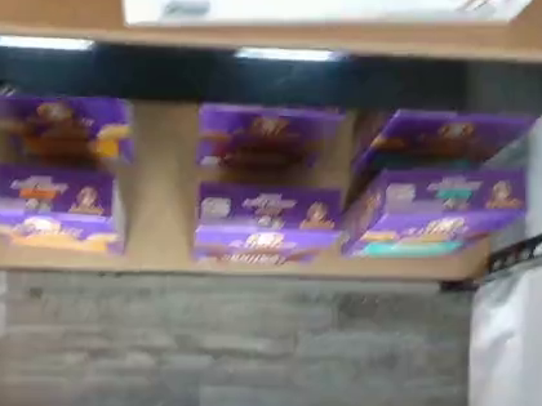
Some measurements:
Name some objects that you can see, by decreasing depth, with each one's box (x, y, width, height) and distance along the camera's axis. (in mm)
purple snack box: [197, 104, 146, 65]; 827 mm
purple snack box: [352, 110, 185, 64]; 824 mm
purple snack box: [342, 169, 185, 87]; 749 mm
purple snack box: [194, 183, 147, 83]; 739 mm

